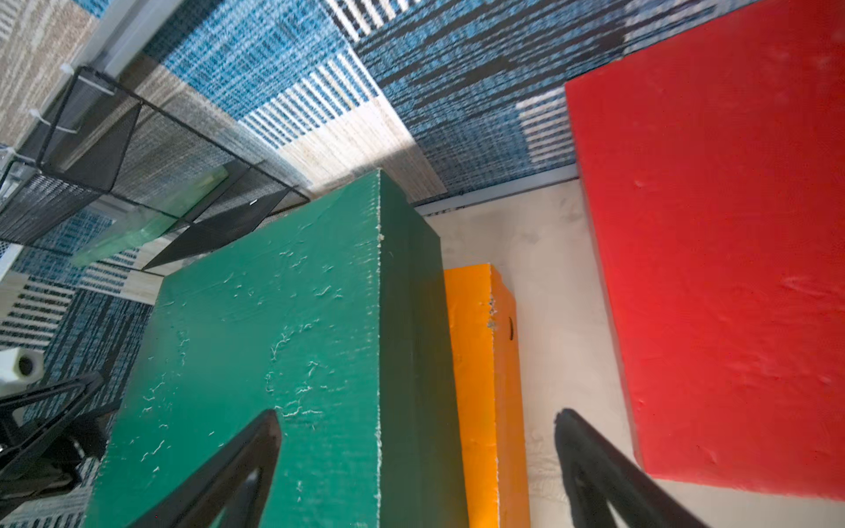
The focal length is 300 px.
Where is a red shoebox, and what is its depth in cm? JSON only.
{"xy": [723, 274], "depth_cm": 20.3}
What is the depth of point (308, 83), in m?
0.36
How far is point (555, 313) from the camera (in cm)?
35.5
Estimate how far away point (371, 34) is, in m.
0.31
